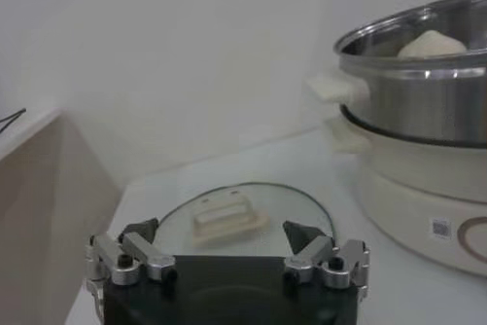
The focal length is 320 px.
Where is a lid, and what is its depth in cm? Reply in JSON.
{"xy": [228, 222], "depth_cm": 41.5}
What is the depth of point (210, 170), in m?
0.647
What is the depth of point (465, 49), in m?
0.369
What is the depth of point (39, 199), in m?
0.745
